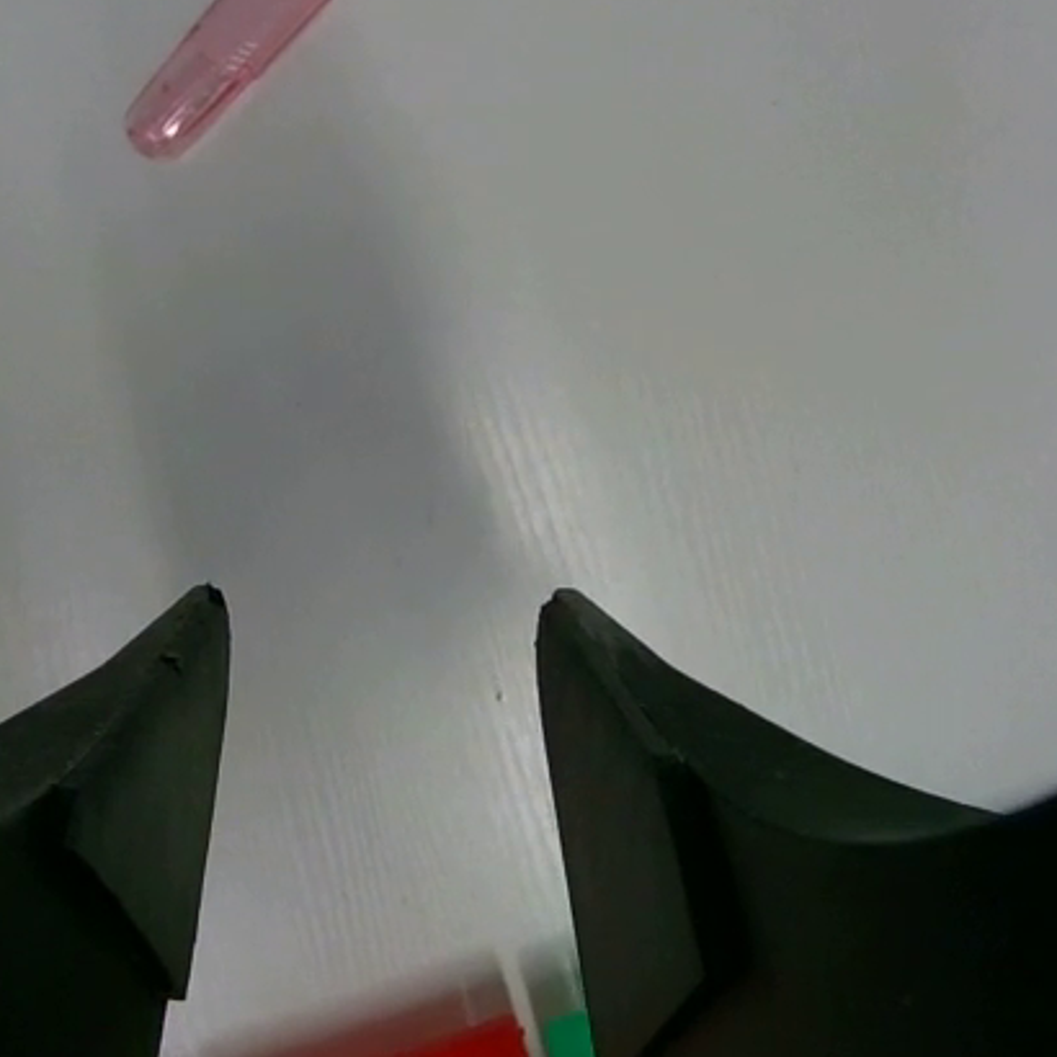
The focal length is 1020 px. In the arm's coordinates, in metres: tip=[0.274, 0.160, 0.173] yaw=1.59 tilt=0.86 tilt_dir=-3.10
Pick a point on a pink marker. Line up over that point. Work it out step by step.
Pink marker: pixel (233, 47)
Spot straight below the gripper: (404, 535)
Gap right in the image ~ -0.055 m
Gap up in the image ~ 0.159 m
Image right, in the arm's axes = (cos(yaw), sin(yaw)) = (cos(1.59), sin(1.59)) = (-0.019, 1.000)
Image up, in the arm's axes = (-sin(yaw), cos(yaw)) = (-1.000, -0.019)
Move = gap right * image right + gap up * image up = -0.055 * (-0.019, 1.000) + 0.159 * (-1.000, -0.019) = (-0.158, -0.058) m
Target = tip + move = (0.274, 0.160) + (-0.158, -0.058) = (0.116, 0.102) m
Distance to move = sqrt((-0.158)**2 + (-0.058)**2) = 0.168 m
Already lined up (within 0.02 m)? 0.168 >= 0.02, so no
